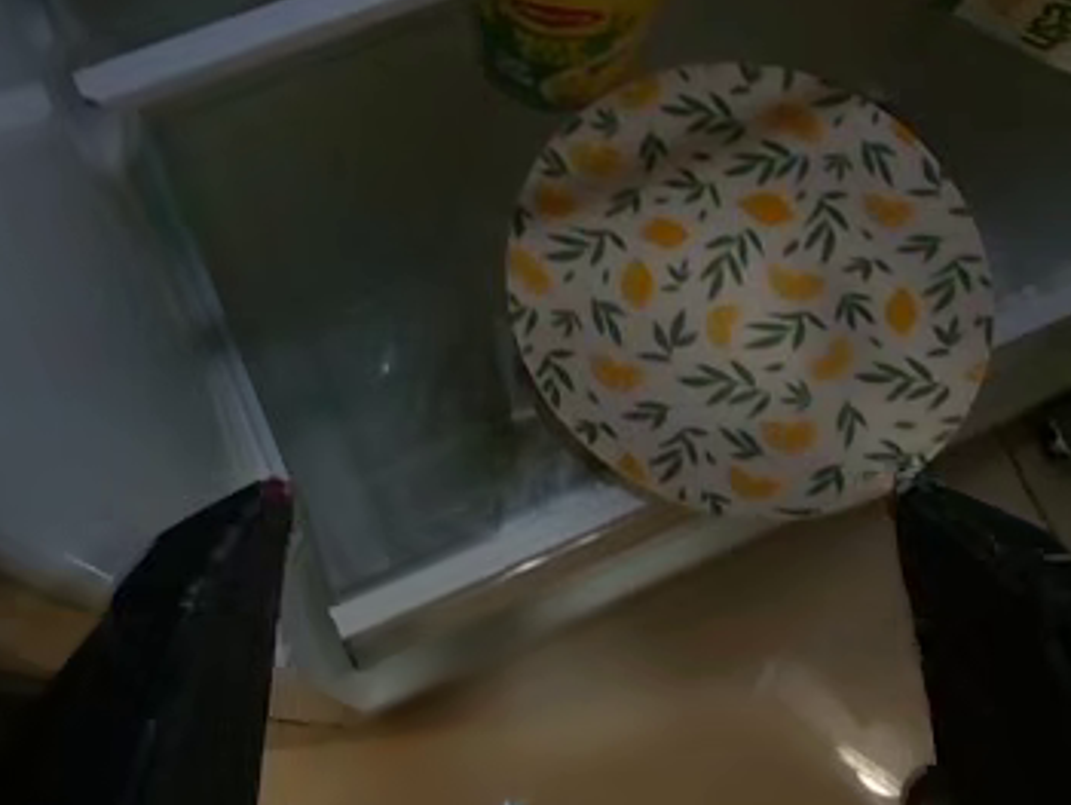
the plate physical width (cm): 13.4
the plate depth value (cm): 33.4
